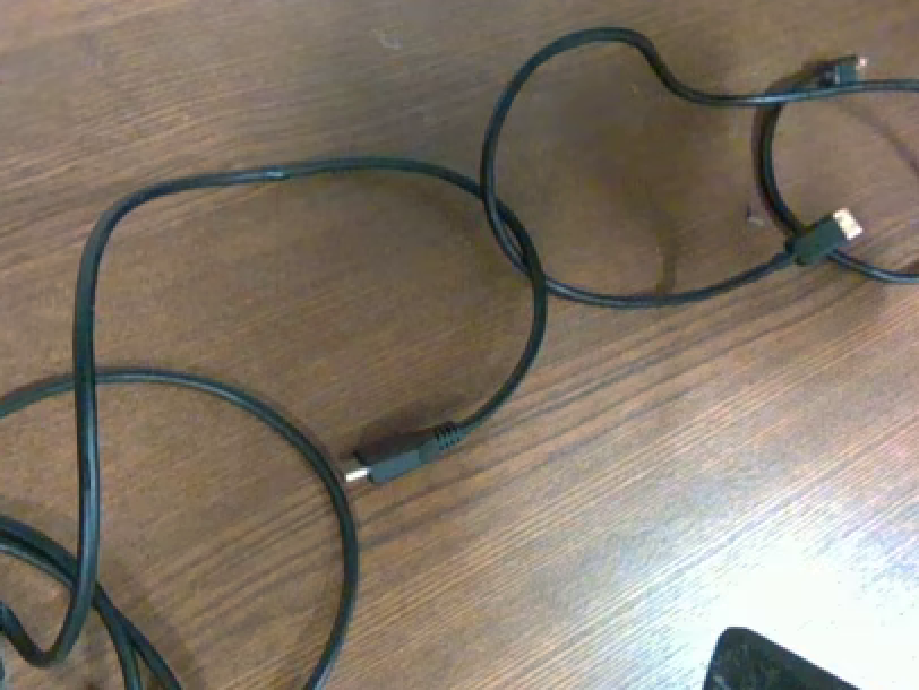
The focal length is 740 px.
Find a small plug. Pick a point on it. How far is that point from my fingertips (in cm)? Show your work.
Where the fingertips would meet: pixel (360, 661), depth ≈ 9.5 cm
Small plug: pixel (836, 229), depth ≈ 37.2 cm
Forward = object depth − fingertip depth = 37.2 − 9.5 = 27.7 cm
Right of the fingertips ≈ 24.0 cm
Down from the fingertips ≈ -12.2 cm
Straight-line distance = √(forward² + right² + down²) = √(27.7² + 24.0² + (-12.2)²) = 38.6 cm
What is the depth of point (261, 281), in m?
0.317
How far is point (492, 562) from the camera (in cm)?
30.3
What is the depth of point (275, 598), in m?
0.281
